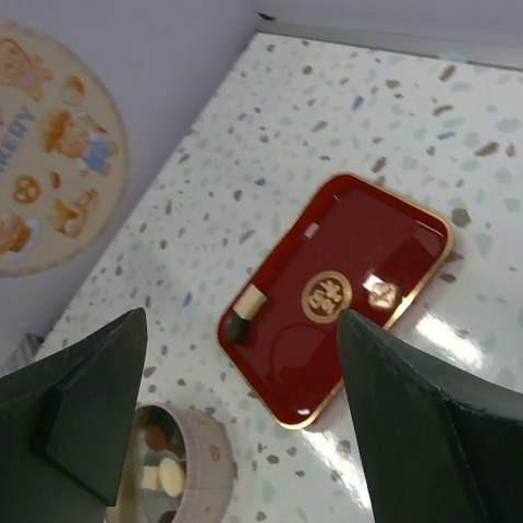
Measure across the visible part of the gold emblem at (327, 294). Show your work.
Actual size: about 5.5 cm
Edge pixels: (307, 315), (344, 277)
Size in pixels = sqrt((344 - 307)^2 + (315 - 277)^2) = 53 px
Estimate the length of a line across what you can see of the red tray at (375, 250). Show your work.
Actual size: about 24.0 cm
Edge pixels: (253, 388), (402, 198)
Size in pixels = sqrt((402 - 253)^2 + (388 - 198)^2) = 241 px
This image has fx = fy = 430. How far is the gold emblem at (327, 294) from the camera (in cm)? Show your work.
Distance from the camera = focal length * actual size / size in pixels = 430 * 5.5 / 53 = 44.6 cm
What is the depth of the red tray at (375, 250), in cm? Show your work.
Distance from the camera = focal length * actual size / size in pixels = 430 * 24.0 / 241 = 42.8 cm
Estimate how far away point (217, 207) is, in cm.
60.9
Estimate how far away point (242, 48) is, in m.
0.78
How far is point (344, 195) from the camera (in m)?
0.47
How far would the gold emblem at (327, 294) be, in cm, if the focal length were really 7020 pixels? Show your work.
Distance from the camera = focal length * actual size / size in pixels = 7020 * 5.5 / 53 = 728.5 cm
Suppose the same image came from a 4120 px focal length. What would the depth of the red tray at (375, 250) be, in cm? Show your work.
Distance from the camera = focal length * actual size / size in pixels = 4120 * 24.0 / 241 = 410.3 cm
